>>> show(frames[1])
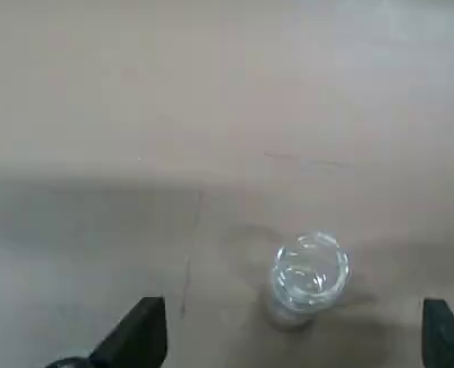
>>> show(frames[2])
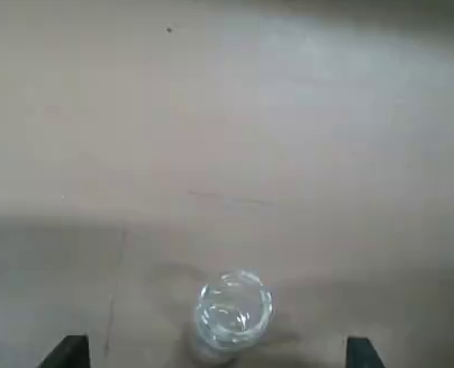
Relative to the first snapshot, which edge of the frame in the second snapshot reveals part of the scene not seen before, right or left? right
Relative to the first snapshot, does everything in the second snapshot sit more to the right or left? left
